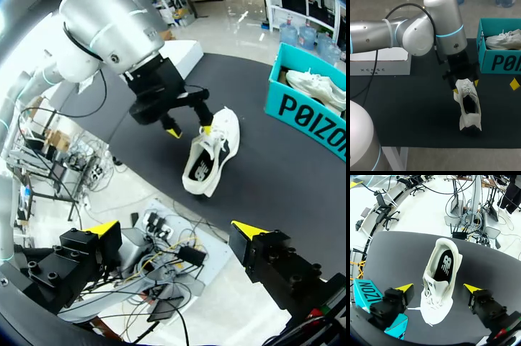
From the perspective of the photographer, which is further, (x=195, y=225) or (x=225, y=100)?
(x=195, y=225)

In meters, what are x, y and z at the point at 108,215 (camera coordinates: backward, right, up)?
(-1.559, -0.724, -0.482)

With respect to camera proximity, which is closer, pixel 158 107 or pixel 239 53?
pixel 158 107

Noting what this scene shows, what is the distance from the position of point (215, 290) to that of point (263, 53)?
8.340ft

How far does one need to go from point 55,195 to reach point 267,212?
2461mm

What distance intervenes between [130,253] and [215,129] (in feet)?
3.34

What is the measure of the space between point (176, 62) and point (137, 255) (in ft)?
3.99

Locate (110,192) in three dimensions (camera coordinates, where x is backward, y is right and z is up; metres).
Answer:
(-1.617, -0.704, -0.217)

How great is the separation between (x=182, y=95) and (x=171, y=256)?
112.7 cm

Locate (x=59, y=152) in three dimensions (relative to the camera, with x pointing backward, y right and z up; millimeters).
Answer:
(-1901, -1788, 324)

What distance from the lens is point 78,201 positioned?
1.82 metres

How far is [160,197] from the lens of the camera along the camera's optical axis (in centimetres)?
129.9

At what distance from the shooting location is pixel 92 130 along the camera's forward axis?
0.79 m

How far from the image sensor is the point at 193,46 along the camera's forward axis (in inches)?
20.68

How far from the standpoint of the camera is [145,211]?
1263mm

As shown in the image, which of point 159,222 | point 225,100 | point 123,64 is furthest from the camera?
point 159,222

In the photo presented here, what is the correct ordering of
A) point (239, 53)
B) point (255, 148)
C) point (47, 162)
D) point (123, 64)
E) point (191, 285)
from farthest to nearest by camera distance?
point (47, 162)
point (239, 53)
point (191, 285)
point (255, 148)
point (123, 64)

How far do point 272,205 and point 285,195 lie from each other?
5.1 centimetres

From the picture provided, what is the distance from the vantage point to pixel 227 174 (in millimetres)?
442

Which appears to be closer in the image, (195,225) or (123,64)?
(123,64)

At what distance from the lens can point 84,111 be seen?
91.5cm

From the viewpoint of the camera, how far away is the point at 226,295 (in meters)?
0.88

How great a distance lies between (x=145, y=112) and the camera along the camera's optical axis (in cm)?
20.6
